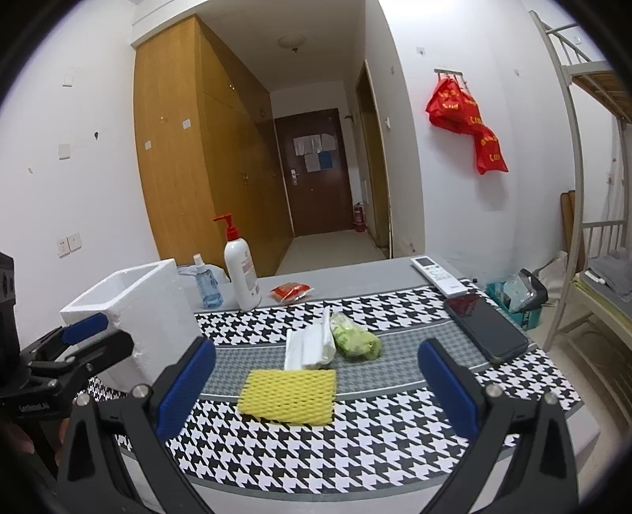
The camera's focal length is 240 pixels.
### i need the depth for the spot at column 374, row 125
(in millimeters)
2364

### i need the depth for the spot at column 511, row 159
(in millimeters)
1075

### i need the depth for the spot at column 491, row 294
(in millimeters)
1331

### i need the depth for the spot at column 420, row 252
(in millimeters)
1456

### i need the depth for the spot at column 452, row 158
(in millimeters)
1134

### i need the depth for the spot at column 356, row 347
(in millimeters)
303

